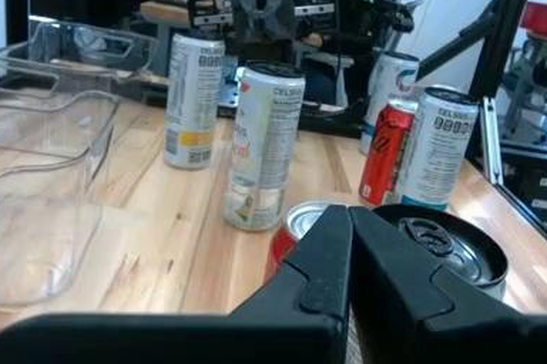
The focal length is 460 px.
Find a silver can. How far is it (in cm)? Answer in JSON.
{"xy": [197, 51], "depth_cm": 44.8}
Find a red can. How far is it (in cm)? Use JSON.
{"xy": [396, 115], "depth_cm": 49.8}
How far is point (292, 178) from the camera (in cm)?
48.3
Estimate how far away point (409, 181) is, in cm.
46.6
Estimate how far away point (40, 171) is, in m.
0.397
